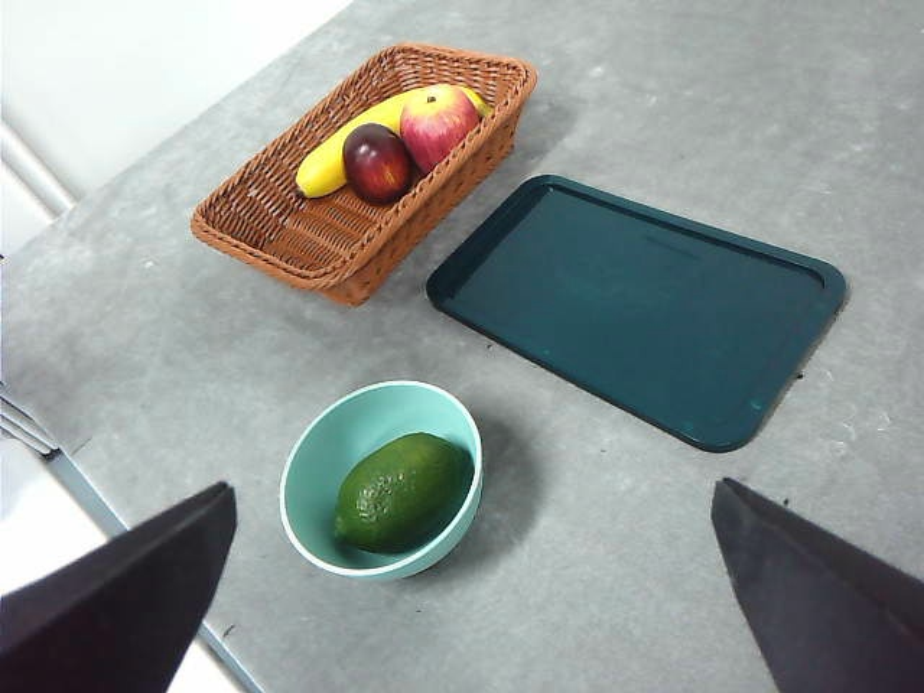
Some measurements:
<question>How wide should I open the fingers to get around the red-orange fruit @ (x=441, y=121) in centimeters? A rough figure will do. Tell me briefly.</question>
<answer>Around 7 centimeters, I'd say.</answer>
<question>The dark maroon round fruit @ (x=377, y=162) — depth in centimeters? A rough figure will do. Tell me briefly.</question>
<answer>Estimated at 56 centimeters.</answer>
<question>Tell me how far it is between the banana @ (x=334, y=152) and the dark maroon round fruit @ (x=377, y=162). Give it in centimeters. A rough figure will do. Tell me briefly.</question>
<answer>Roughly 6 centimeters in a straight line.</answer>
